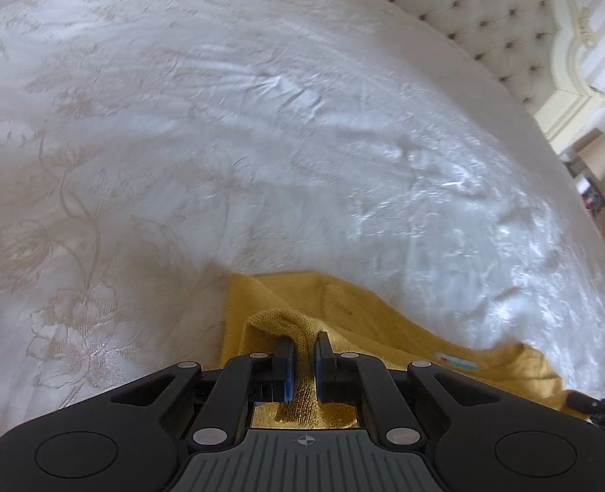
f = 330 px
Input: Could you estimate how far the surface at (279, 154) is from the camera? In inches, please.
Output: 12.0 inches.
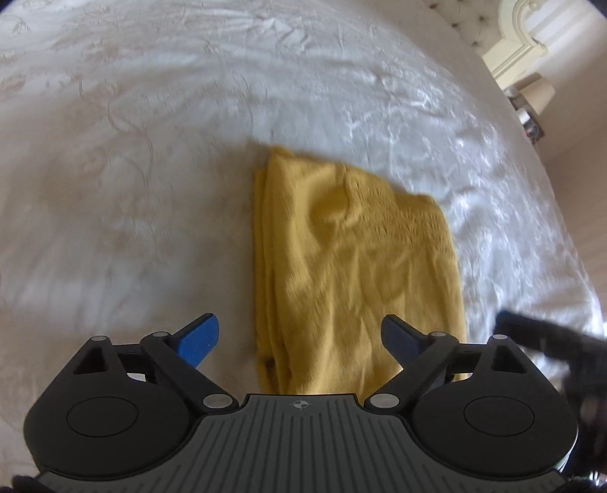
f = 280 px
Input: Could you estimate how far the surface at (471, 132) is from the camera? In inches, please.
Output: 21.0 inches.
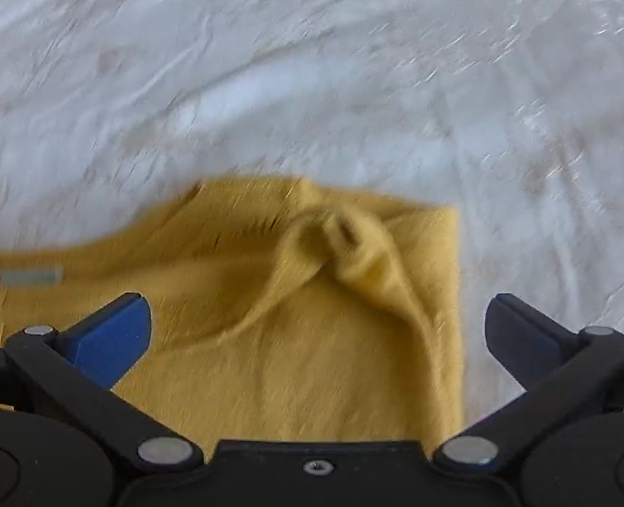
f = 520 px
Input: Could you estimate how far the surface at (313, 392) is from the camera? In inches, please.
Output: 7.3 inches.
